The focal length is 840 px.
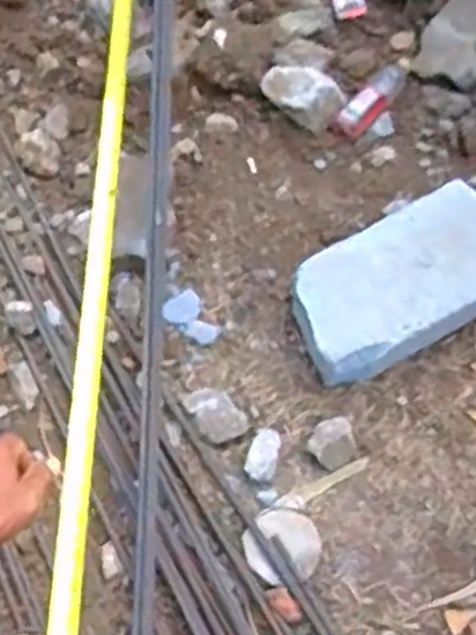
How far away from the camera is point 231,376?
1.404 metres

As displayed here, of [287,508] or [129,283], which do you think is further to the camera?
[129,283]

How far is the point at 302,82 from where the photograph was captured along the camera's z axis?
162.2 centimetres

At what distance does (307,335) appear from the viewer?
138.3cm

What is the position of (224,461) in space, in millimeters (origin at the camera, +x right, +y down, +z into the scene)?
(-22, 227, 1315)

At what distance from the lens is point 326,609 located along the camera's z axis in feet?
4.039

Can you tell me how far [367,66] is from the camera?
175.4 cm

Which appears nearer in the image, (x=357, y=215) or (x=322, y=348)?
(x=322, y=348)

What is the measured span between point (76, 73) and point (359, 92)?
1.858 ft

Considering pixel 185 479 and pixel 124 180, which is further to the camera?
pixel 124 180

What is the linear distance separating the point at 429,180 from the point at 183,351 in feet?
1.929

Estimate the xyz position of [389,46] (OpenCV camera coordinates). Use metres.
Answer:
(0.306, -0.552, 1.775)

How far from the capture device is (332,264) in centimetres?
140.5

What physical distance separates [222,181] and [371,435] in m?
0.569

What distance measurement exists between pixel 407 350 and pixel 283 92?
0.556 meters

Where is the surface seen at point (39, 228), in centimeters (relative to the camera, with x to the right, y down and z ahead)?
(-36.3, -16.4, 150.8)

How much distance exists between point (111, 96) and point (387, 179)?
856 mm

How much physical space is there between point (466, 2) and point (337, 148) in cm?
37.2

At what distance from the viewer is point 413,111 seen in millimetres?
1672

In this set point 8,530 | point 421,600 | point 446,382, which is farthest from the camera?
point 446,382

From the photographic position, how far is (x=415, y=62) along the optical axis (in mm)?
1714

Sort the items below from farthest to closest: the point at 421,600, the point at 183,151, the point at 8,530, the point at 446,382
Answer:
the point at 183,151 > the point at 446,382 > the point at 421,600 > the point at 8,530

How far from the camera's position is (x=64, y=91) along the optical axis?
5.461 feet
